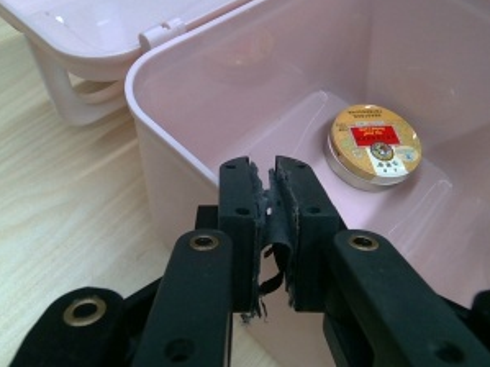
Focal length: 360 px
1. To place the white handle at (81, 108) at the box at (405, 43), which direction across the image would it travel, left or right?
right
2. In the photo, is the round gold candy tin at (374, 143) right or left of the white handle?
right
3. Relative to the box at (405, 43), is the lid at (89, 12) on the left or the right in the image?
left
